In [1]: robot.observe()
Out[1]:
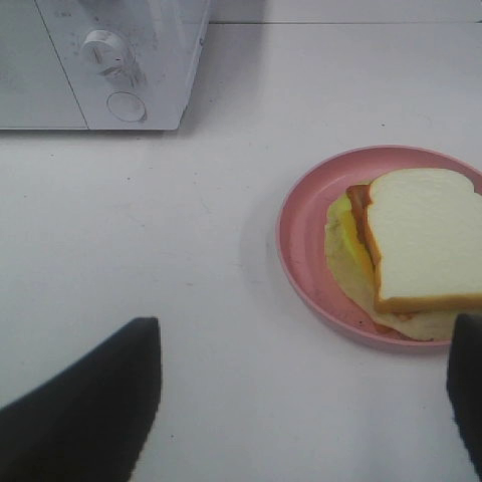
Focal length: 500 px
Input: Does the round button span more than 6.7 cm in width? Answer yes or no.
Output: no
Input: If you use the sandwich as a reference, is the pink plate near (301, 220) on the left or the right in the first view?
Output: left
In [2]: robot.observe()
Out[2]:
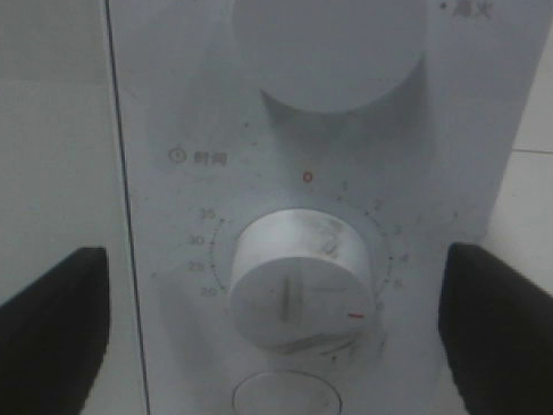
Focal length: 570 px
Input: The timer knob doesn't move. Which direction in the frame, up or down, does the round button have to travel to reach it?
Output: up
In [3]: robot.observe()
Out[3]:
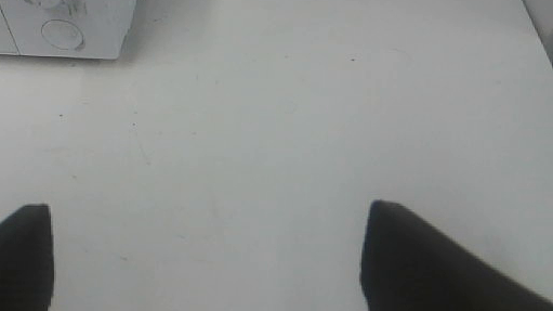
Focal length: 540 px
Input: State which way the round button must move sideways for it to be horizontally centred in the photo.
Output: right
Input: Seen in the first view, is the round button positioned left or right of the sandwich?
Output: left
